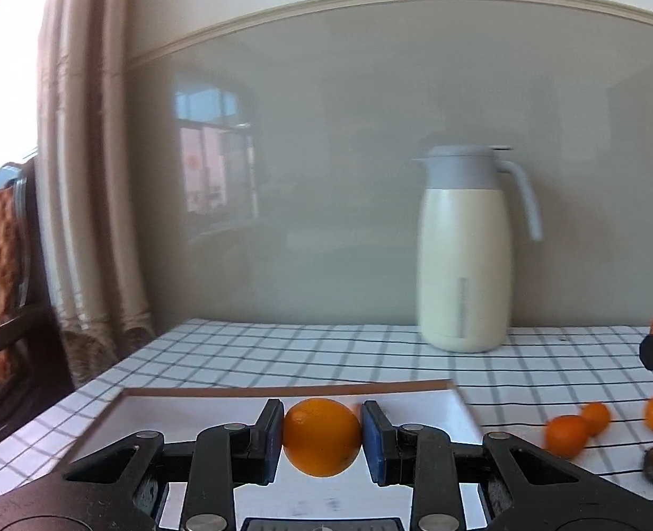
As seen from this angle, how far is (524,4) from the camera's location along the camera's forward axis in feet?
1.64

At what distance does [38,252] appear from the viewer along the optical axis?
0.69 meters

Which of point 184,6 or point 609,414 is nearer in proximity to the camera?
point 609,414

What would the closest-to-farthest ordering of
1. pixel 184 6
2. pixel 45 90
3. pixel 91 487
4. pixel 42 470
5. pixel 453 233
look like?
pixel 91 487 < pixel 42 470 < pixel 453 233 < pixel 45 90 < pixel 184 6

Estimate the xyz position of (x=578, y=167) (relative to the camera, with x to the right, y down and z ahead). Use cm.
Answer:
(39.8, -16.9, 52.9)

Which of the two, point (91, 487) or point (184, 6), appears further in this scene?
point (184, 6)

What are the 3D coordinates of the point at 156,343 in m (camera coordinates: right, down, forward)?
(-0.286, 0.125, 0.616)

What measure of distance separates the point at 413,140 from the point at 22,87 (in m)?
1.26

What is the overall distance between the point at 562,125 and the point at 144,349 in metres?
0.76

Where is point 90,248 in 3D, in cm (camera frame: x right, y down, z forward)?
(-43.5, -4.3, 64.5)

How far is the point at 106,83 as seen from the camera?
614mm

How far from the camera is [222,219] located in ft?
2.30

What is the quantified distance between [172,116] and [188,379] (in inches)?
19.83

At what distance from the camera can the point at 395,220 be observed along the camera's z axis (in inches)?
24.58

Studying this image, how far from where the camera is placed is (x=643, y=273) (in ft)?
1.71

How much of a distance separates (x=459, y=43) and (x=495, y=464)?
645mm

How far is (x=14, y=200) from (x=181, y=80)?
18.13 inches

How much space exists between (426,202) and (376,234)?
134mm

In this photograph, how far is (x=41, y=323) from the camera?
0.66m

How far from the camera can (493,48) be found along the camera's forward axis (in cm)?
53.1

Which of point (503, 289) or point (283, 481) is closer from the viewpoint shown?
point (283, 481)

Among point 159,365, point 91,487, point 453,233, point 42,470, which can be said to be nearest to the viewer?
point 91,487

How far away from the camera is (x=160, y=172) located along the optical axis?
71.9cm
